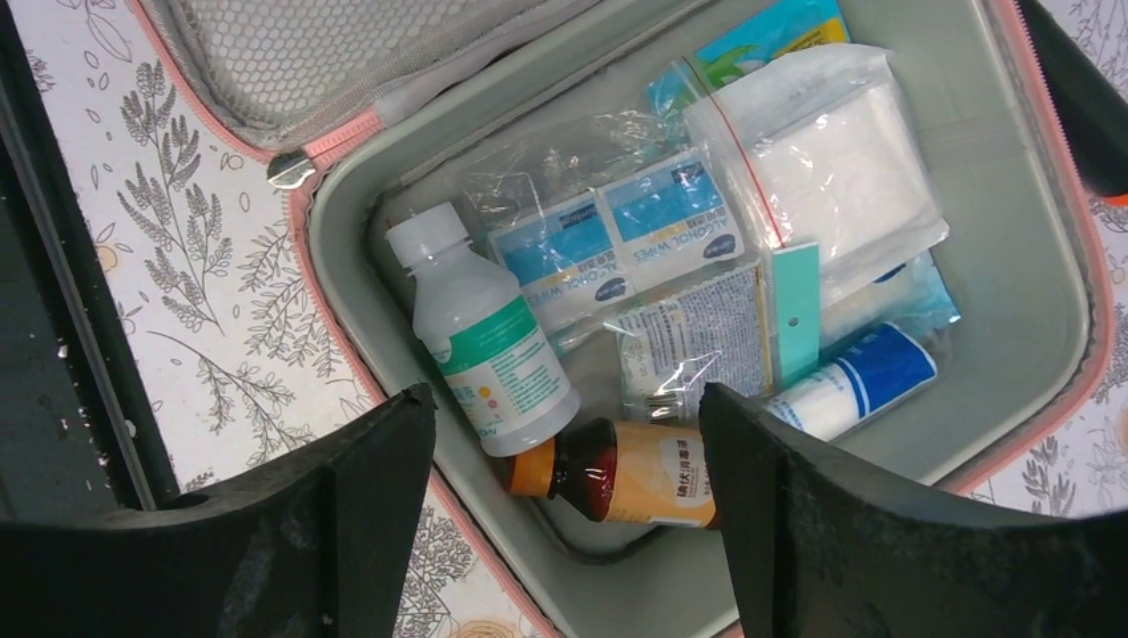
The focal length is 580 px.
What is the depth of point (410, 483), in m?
0.126
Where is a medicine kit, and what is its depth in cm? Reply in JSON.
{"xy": [483, 83], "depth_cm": 17.5}
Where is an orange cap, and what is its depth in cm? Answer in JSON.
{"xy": [530, 479], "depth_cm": 23.8}
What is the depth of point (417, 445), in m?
0.131
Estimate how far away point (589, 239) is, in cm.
24.6
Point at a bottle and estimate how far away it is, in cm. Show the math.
Pixel: (479, 332)
Endpoints: (417, 216), (539, 443)
Apparent size = √((539 - 417)² + (443 - 216)²) = 258 px
Actual size ≈ 9.9 cm
Distance from the camera = focal length × actual size / apparent size = 580 × 9.9 / 258 = 22.3 cm
